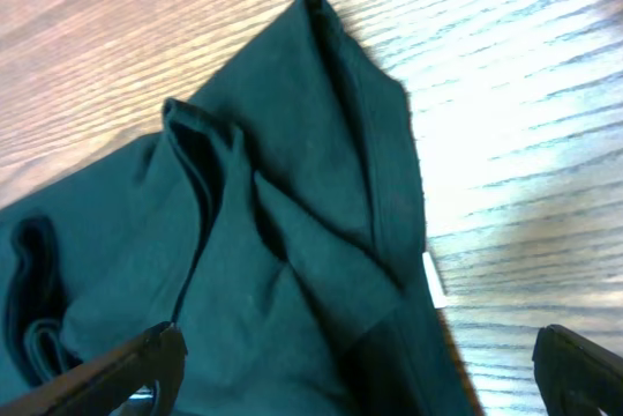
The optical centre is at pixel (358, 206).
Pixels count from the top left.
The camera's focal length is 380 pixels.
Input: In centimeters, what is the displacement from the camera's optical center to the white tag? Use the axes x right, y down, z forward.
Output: (3.3, 3.0, 17.4)
